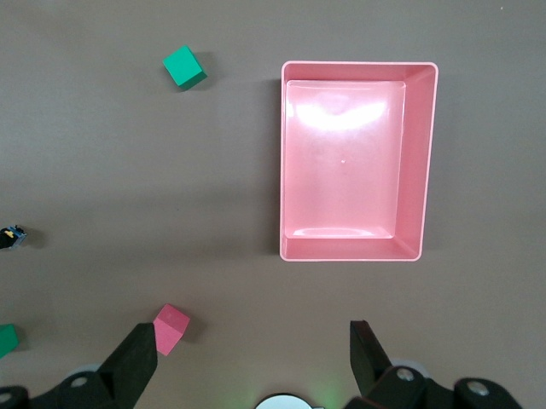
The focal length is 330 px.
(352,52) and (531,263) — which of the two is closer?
(352,52)

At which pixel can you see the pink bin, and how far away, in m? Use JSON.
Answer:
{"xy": [426, 163], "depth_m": 0.533}

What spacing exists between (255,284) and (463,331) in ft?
1.491

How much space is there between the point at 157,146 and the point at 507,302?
0.775 metres

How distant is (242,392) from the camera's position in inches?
28.64

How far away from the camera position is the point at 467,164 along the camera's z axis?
0.624 metres

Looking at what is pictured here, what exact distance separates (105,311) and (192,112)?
451 millimetres

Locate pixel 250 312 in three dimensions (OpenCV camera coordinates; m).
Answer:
(-0.051, 0.222, 0.688)

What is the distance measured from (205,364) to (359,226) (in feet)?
1.460

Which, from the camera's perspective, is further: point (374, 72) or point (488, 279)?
point (488, 279)

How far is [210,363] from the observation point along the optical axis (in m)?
0.713

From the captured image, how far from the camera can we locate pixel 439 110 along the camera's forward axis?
23.77 inches

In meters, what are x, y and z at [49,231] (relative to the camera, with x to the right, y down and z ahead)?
(-0.451, 0.051, 0.653)

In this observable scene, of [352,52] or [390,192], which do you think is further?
[390,192]

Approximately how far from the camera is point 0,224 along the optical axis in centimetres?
65.0

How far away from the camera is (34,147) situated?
61.9 centimetres

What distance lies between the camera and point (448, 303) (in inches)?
26.86

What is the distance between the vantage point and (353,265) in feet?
2.185
